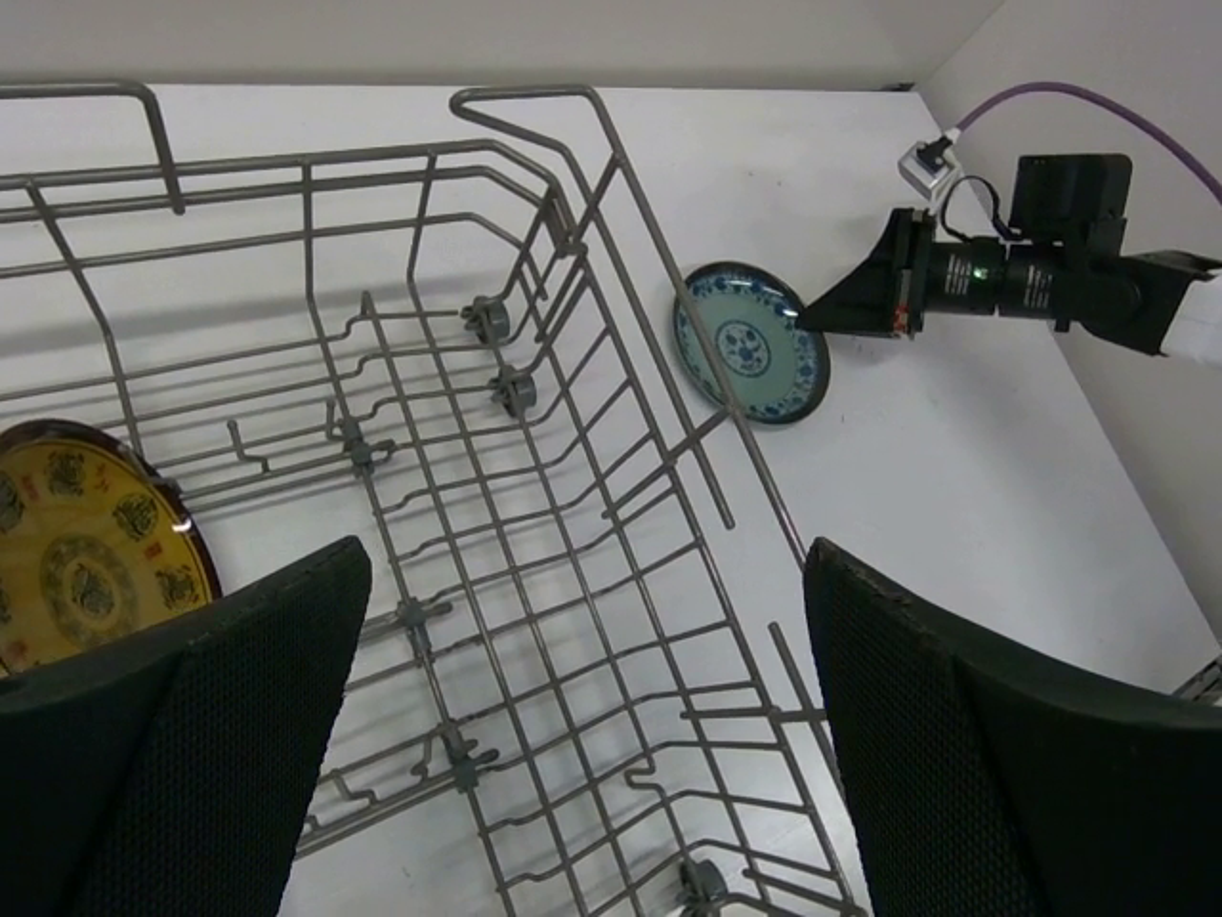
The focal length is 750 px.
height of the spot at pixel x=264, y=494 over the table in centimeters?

Around 0 centimeters.

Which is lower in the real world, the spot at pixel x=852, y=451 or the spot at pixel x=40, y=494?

The spot at pixel x=852, y=451.

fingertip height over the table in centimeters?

Around 32 centimeters.

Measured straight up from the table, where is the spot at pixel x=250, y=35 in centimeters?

Around 4 centimeters.

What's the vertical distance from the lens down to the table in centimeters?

Around 46 centimeters.

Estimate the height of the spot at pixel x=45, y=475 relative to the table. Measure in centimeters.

Around 10 centimeters.

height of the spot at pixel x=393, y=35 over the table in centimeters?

Around 4 centimeters.

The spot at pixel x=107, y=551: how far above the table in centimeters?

Around 7 centimeters.

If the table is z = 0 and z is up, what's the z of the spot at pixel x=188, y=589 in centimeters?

Around 3 centimeters.

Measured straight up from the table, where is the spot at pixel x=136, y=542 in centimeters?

Around 5 centimeters.

